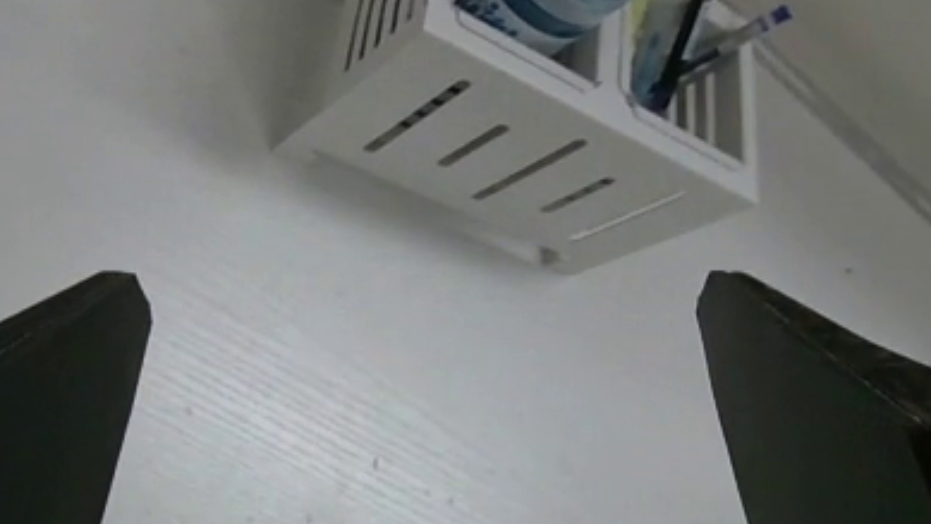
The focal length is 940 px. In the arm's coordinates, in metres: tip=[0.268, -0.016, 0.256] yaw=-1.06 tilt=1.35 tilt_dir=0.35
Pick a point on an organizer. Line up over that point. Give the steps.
Organizer: at (537, 151)
Going straight down, the gripper lands at: (43, 464)
Error right in the image ≈ 0.157 m
Error up in the image ≈ 0.130 m
Image right, in the arm's axes = (cos(yaw), sin(yaw)) = (cos(-1.06), sin(-1.06)) = (0.489, -0.872)
Image up, in the arm's axes = (-sin(yaw), cos(yaw)) = (0.872, 0.489)
Move = error right × image right + error up × image up = 0.157 × (0.489, -0.872) + 0.130 × (0.872, 0.489) = (0.190, -0.073) m
New position = tip + move = (0.268, -0.016) + (0.190, -0.073) = (0.458, -0.089) m
Length of the move = √(0.190² + (-0.073)²) = 0.204 m
Already lined up (within 0.02 m)? 0.204 ≥ 0.02, so no
